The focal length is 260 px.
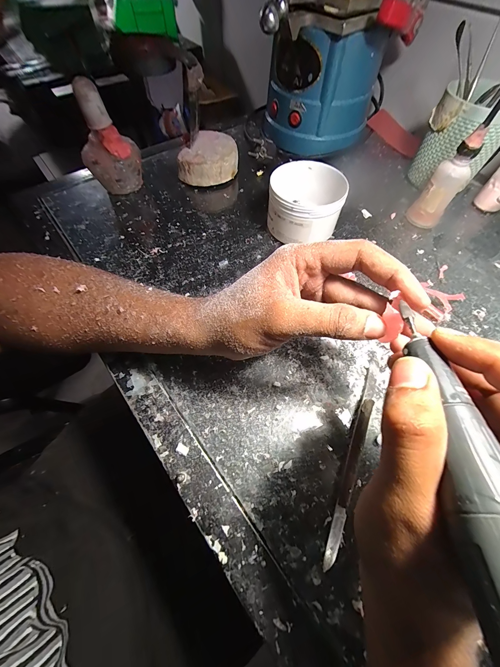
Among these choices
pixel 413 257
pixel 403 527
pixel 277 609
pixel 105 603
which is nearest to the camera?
pixel 403 527

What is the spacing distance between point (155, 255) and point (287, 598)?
0.348 meters

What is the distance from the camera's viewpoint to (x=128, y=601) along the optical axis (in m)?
0.274

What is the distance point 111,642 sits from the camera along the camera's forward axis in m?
0.234

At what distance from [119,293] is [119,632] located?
318 millimetres

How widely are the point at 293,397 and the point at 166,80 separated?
0.754 m

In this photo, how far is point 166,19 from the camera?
589mm

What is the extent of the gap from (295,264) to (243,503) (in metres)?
0.185

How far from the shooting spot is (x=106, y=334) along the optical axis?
0.688ft

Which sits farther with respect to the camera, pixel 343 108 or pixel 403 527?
pixel 343 108

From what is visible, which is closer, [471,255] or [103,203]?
[471,255]

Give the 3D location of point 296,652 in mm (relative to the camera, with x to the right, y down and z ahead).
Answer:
(29, 203, 165)

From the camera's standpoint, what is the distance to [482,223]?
0.371 m

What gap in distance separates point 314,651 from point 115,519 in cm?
29.3

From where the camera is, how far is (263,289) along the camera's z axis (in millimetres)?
165

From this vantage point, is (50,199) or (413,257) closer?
(413,257)

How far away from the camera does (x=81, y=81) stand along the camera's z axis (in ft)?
0.964

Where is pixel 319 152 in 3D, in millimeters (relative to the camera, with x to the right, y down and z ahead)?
(115, -300, 430)

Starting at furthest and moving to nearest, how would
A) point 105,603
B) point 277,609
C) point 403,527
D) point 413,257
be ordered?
point 413,257 > point 105,603 > point 277,609 > point 403,527

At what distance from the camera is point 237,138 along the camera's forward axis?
46.5cm

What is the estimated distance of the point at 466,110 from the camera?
12.12 inches

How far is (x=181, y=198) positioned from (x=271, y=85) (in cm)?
22.8

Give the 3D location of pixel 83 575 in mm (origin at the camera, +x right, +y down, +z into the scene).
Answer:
(-164, 237, 254)
